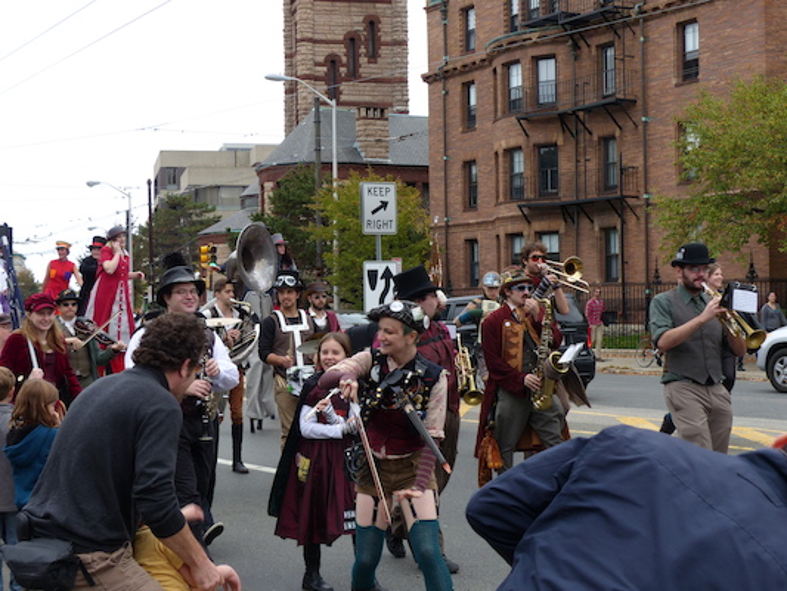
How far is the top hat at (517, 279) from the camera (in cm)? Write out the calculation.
Edges: (501, 286), (530, 278)
Physical span ≈ 20.7 cm
Apparent span = √((530 - 501)² + (286 - 278)²) = 30 px
Focal length ≈ 1250 px
Distance from the camera = focal length × physical span / apparent span = 1250 × 20.7 / 30 = 862.5 cm
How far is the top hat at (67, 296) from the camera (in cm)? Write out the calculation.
Edges: (55, 301), (78, 296)
Physical span ≈ 22.4 cm
Apparent span = √((78 - 55)² + (301 - 296)²) = 24 px
Distance from the camera = focal length × physical span / apparent span = 1250 × 22.4 / 24 = 1166.7 cm
